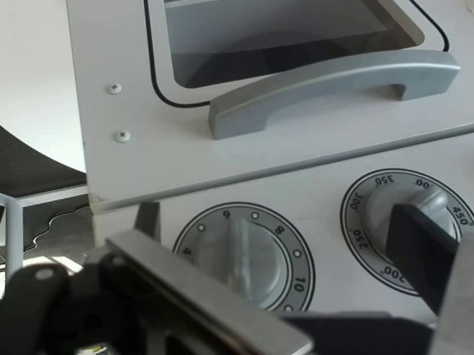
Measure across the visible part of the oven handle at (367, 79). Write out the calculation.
Real span ≈ 12.4 cm
Edge pixels: (209, 113), (456, 61)
Apparent span = √((456 − 209)² + (113 − 61)²) = 252 px
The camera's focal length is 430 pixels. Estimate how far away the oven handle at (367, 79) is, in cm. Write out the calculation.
Distance = focal length × real span / apparent span = 430 × 12.4 / 252 = 21.2 cm
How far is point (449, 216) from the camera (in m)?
0.181
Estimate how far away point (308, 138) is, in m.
0.210
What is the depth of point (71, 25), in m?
0.258
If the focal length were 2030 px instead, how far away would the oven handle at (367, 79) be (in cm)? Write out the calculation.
Distance = focal length × real span / apparent span = 2030 × 12.4 / 252 = 99.9 cm
